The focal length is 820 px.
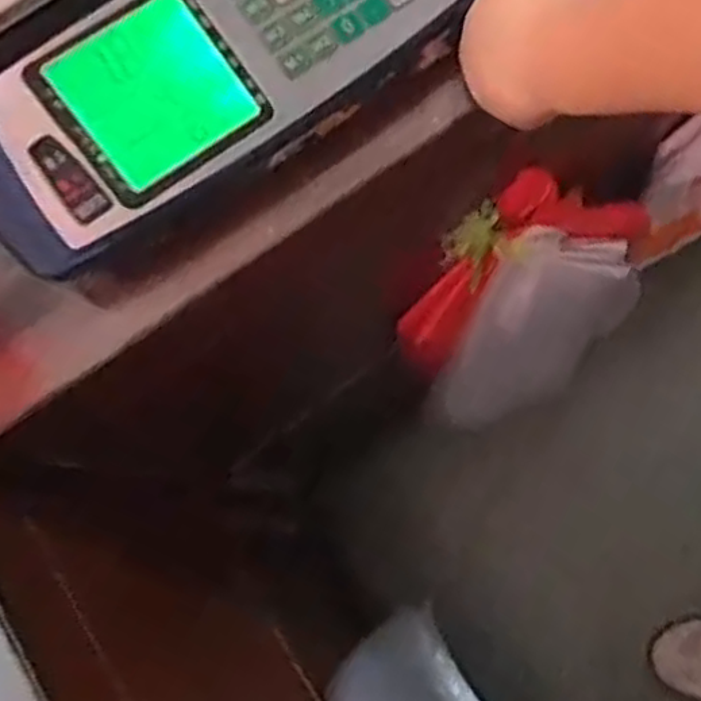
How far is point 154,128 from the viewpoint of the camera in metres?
0.500

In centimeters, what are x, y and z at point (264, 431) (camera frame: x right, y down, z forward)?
(-10.0, 9.3, 110.4)

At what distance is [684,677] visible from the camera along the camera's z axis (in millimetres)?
1186

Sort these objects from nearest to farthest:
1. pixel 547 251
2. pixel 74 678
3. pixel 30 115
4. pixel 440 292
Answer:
pixel 30 115 < pixel 74 678 < pixel 547 251 < pixel 440 292

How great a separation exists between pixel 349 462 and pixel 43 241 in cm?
76.2

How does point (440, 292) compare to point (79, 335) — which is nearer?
point (79, 335)

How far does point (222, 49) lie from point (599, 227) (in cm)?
48.6

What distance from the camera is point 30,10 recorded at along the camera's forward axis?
0.484 meters

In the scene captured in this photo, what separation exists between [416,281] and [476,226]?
0.408 m

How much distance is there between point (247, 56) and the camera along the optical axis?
490 mm

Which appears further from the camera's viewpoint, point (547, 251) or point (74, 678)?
point (547, 251)

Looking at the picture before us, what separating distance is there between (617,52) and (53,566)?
47.6 cm

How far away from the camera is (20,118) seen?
1.602 feet

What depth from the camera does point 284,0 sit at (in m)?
0.484

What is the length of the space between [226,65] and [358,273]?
60.8cm

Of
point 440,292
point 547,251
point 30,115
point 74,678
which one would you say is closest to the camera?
point 30,115

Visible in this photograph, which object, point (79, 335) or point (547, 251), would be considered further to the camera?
point (547, 251)

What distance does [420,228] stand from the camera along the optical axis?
3.589 feet

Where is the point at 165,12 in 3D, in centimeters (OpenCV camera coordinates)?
(-10.7, -19.9, 48.2)

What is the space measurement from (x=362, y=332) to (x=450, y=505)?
371mm

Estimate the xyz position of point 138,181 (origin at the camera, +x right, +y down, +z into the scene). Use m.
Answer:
(-0.121, -0.102, 0.502)

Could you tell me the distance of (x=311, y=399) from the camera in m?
1.114

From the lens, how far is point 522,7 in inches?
16.72
